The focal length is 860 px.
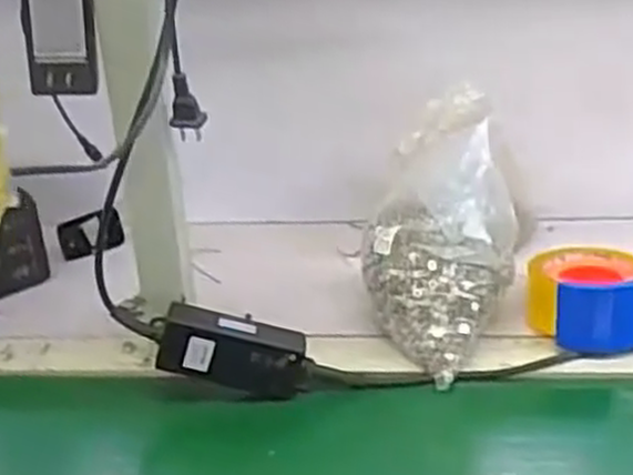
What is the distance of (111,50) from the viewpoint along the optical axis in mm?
639

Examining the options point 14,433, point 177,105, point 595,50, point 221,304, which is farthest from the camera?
point 14,433

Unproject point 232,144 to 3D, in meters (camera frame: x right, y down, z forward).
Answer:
(-0.078, -0.086, 0.799)

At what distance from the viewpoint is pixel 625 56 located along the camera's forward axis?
1.041 m

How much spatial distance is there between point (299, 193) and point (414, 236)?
0.596ft

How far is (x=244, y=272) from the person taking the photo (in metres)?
0.929

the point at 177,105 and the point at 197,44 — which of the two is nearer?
the point at 177,105

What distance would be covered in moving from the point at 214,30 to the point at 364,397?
0.340 m

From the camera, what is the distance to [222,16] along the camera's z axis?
75.5 centimetres

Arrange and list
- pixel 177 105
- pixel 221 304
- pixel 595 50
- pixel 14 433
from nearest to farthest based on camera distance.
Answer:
pixel 177 105 → pixel 221 304 → pixel 595 50 → pixel 14 433

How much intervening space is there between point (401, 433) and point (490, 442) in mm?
79

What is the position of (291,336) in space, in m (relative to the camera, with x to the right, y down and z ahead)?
(-0.021, 0.081, 0.705)

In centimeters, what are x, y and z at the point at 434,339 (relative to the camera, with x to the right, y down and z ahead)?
(9.8, 8.5, 72.2)

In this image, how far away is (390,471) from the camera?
69.7 cm

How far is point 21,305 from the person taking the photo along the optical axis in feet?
2.815

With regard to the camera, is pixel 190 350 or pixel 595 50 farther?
pixel 595 50

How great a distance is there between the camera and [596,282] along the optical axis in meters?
0.781

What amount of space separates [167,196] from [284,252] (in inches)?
13.58

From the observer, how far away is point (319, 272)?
987 mm

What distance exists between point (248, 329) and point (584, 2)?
23.23 inches

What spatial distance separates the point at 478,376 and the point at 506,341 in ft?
0.202

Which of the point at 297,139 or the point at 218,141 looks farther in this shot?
the point at 297,139

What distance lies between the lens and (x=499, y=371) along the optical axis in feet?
2.390
